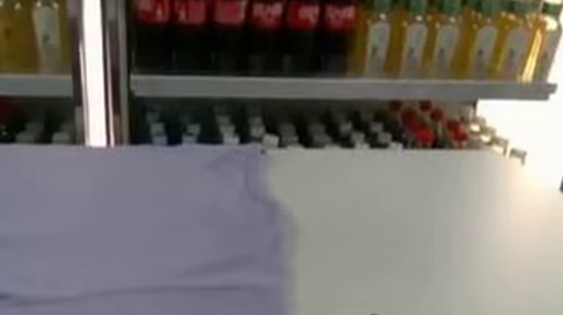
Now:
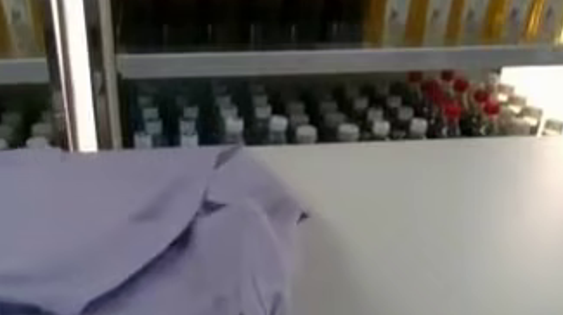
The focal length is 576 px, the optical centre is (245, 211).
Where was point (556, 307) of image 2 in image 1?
[445, 260]
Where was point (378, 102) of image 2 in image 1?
[361, 127]
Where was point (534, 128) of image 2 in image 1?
[501, 154]
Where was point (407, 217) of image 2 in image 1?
[350, 201]
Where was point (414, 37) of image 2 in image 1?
[392, 70]
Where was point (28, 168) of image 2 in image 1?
[65, 155]
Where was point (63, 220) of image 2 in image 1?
[93, 191]
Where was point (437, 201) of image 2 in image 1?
[375, 191]
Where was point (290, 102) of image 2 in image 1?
[282, 124]
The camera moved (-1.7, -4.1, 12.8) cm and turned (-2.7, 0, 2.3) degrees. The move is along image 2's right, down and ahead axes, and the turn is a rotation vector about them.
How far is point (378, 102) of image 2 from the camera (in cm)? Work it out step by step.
In image 1: (361, 127)
Lens distortion: small
With the camera's turn undone = (361, 127) rotated by (2.7, 0, -2.3) degrees = (358, 94)
Shift in x = 358 - 378 = -20 px
Pixels from centre = 358 - 245 = 113 px
Depth = (focal length * move right - pixels from centre * move ahead) / shift = (576 * (-1.7) - 113 * 12.8) / (-20) = (-979.2 - 1446.4) / (-20) = -2425.6 / (-20) = 121.3 cm
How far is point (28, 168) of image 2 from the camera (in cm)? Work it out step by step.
In image 1: (65, 155)
Lens distortion: small
With the camera's turn undone = (65, 155) rotated by (2.7, 0, -2.3) degrees = (61, 135)
Shift in x = 61 - 28 = 33 px
Pixels from centre = 61 - 245 = -184 px
Depth = (focal length * move right - pixels from centre * move ahead) / shift = (576 * (-1.7) - (-184) * 12.8) / 33 = (-979.2 - (-2355.2)) / 33 = 1376 / 33 = 41.7 cm
